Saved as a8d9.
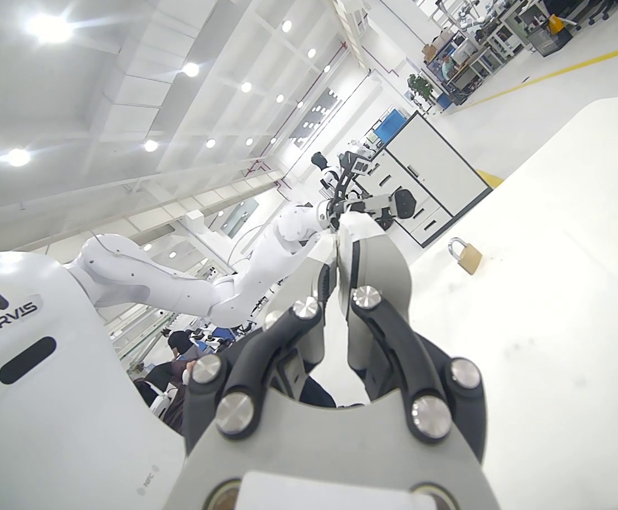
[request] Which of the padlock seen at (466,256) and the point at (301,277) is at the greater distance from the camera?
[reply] The padlock seen at (466,256).
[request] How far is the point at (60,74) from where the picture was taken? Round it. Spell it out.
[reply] Ninety-five inches.
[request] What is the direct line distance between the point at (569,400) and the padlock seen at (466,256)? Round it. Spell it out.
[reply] Ten inches.
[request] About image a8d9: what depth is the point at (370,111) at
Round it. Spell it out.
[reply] Two hundred nine inches.
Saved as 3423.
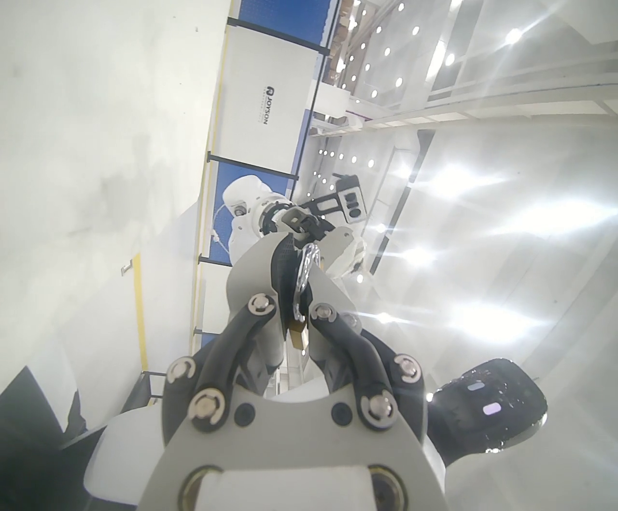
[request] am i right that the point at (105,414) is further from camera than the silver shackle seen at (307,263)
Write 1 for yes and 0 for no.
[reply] 1
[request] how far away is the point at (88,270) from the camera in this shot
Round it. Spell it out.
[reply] Ten inches.
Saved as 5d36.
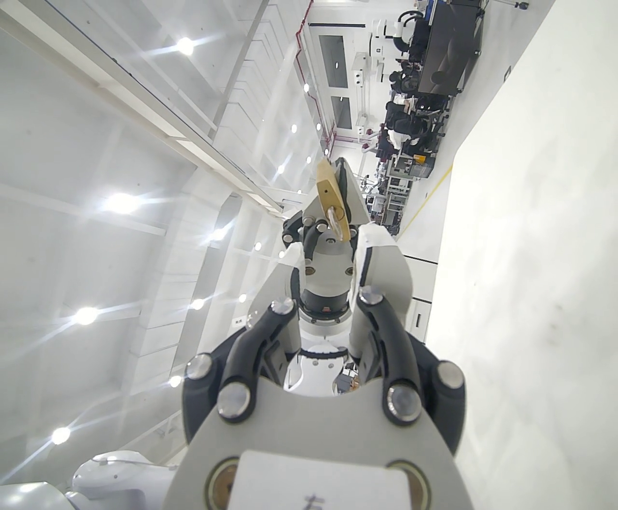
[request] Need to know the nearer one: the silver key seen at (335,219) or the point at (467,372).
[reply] The silver key seen at (335,219).
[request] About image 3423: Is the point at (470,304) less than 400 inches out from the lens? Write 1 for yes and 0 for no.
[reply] 1
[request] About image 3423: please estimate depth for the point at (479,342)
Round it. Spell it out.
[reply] One hundred forty-eight inches.
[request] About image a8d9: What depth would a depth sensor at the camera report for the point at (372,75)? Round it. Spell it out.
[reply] Two hundred two inches.
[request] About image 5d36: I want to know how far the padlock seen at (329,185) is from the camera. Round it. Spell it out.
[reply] Five inches.
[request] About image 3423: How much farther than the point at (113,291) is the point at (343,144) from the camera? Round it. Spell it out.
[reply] One hundred ninety-one inches.
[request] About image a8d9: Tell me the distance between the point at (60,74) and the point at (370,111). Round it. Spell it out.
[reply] One hundred ninety-six inches.
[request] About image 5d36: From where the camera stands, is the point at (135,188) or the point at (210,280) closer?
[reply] The point at (135,188).
